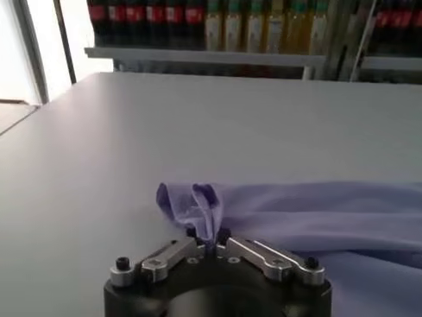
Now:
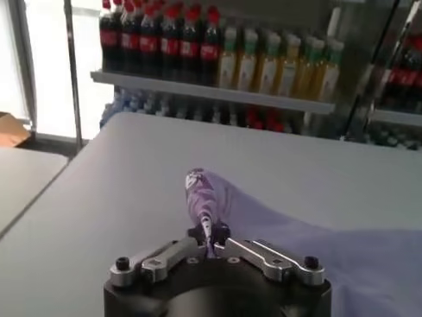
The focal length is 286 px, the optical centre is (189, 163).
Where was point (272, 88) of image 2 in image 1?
[260, 46]
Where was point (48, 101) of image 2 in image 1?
[57, 85]
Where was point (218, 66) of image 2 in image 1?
[204, 28]
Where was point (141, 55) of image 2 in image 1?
[129, 26]
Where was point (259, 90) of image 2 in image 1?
[247, 49]
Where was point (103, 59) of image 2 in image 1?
[94, 34]
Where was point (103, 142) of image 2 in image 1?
[72, 95]
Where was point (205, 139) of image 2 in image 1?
[168, 87]
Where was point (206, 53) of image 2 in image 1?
[191, 17]
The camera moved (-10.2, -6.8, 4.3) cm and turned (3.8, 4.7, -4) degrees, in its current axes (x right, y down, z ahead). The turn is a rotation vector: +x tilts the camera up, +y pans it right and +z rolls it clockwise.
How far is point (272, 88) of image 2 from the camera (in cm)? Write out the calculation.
In image 1: (260, 46)
Lens distortion: small
With the camera's turn undone = (260, 46) rotated by (-3.8, -4.7, 4) degrees = (241, 74)
Disparity in x = 241 − 272 = -31 px
Pixels from centre = 241 − 189 = 52 px
Depth = (focal length × move right − pixels from centre × move ahead) ÷ disparity = (286 × (-10.2) − 52 × 4.3) ÷ (-31) = (-2917.2 − 223.6) ÷ (-31) = -3140.8 ÷ (-31) = 101.3 cm
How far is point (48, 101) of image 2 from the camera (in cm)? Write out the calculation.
In image 1: (57, 85)
Lens distortion: small
With the camera's turn undone = (57, 85) rotated by (-3.8, -4.7, 4) degrees = (35, 92)
Disparity in x = 35 − 48 = -13 px
Pixels from centre = 35 − 189 = -154 px
Depth = (focal length × move right − pixels from centre × move ahead) ÷ disparity = (286 × (-10.2) − (-154) × 4.3) ÷ (-13) = (-2917.2 − (-662.2)) ÷ (-13) = -2255 ÷ (-13) = 173.5 cm
